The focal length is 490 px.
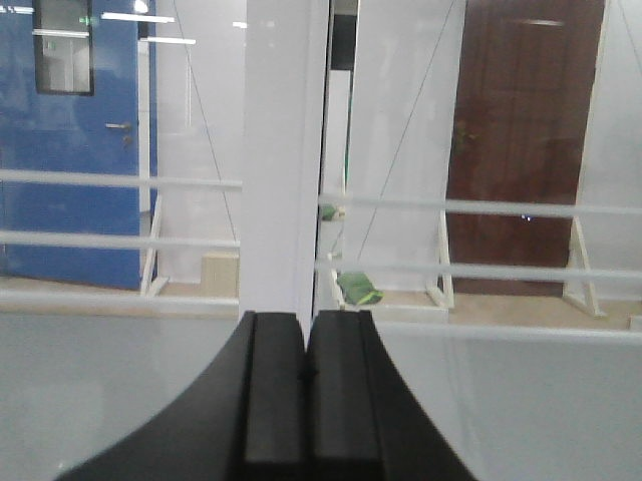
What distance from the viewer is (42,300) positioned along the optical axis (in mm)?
555

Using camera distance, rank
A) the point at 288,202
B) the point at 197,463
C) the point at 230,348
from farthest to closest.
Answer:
the point at 288,202, the point at 230,348, the point at 197,463

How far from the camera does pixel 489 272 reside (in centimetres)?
53.1

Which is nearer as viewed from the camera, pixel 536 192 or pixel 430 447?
pixel 430 447

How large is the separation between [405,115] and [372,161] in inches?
2.35

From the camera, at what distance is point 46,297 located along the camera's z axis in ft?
1.811

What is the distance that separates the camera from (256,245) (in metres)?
0.497

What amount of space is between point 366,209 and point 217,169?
16.8 cm

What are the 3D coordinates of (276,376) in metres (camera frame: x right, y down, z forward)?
(-0.006, 0.028, 0.088)

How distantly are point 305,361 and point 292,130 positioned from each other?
0.420m

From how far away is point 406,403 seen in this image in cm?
8.0

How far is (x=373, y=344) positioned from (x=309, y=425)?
0.025m

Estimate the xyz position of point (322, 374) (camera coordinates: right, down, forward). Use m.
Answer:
(0.002, 0.027, 0.086)

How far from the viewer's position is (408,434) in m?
0.073

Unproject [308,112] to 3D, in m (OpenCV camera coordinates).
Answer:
(-0.001, -0.111, 0.516)

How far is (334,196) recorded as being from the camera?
536 mm

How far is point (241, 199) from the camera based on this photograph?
1.765ft

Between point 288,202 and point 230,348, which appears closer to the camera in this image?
point 230,348

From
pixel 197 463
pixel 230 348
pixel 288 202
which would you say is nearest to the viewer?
pixel 197 463

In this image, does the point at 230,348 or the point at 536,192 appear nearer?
the point at 230,348

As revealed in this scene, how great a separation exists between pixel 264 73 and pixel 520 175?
286mm

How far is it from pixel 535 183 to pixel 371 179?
0.559ft

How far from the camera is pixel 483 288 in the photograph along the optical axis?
21.47 inches
